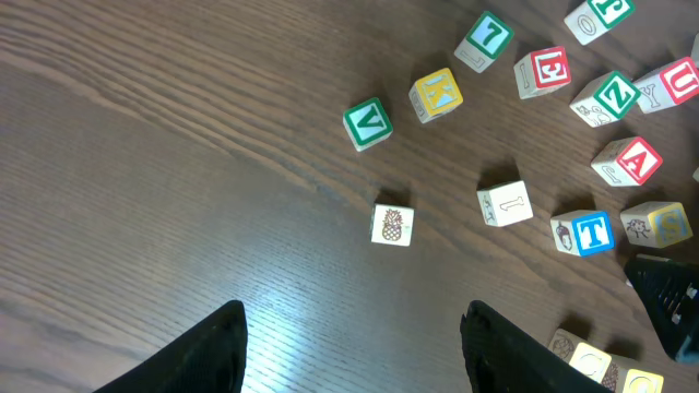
**Depth of the pineapple cube at (x=392, y=225) from the viewer (centimetres)?**
27.6

**Tell me if the point at (x=55, y=149) is beyond 20 centimeters from the camera.**
yes

**depth of the point at (x=272, y=119)
Give it in centimetres.**
30.5

**Find the distance between the point at (x=564, y=25) and the camera. Give it in centimetres.**
31.1

